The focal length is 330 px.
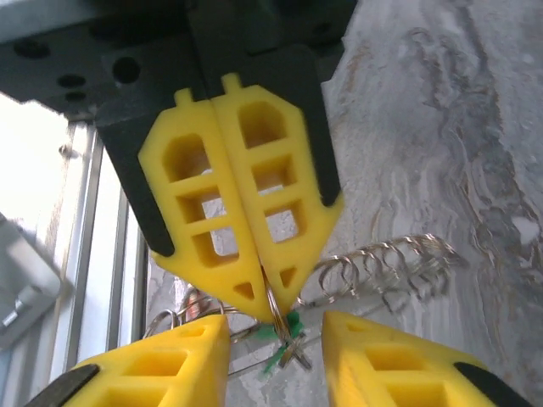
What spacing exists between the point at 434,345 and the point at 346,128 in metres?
0.249

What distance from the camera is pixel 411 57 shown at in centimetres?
32.6

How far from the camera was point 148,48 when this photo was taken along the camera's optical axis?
7.5 centimetres

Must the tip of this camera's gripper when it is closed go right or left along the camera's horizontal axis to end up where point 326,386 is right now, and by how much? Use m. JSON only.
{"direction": "right", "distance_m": 0.034}

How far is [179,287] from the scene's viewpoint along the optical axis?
0.250m

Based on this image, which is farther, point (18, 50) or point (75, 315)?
point (75, 315)

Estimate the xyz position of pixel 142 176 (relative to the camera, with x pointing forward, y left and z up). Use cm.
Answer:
(7.6, 3.0, 0.6)

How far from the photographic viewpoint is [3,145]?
1.043 feet

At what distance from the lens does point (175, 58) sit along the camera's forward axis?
0.075 metres

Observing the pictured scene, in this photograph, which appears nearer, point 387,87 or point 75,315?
point 75,315

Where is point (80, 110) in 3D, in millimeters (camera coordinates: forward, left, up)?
(107, 63, 30)

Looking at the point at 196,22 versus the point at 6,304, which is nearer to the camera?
the point at 196,22

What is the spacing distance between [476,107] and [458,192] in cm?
9.1

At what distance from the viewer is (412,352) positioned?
69 millimetres

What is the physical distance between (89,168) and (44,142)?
0.061 metres

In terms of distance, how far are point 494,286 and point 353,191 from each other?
0.397 feet

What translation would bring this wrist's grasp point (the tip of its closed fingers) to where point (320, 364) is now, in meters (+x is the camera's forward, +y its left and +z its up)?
(0.128, -0.031, -0.072)

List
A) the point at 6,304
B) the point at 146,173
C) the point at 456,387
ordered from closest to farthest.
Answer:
1. the point at 456,387
2. the point at 146,173
3. the point at 6,304

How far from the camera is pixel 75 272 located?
0.260m

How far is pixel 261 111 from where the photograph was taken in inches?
3.08

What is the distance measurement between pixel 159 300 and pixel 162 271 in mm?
22

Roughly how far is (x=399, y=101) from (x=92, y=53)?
28.5 centimetres

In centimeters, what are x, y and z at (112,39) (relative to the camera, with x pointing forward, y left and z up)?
(7.4, 3.6, 3.7)

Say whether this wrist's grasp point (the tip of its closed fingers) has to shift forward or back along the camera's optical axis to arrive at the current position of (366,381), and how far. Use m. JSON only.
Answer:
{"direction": "back", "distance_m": 0.035}

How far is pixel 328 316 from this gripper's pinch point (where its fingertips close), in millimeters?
16

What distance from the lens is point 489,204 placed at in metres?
0.258

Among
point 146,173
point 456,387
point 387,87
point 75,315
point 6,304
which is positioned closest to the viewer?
point 456,387
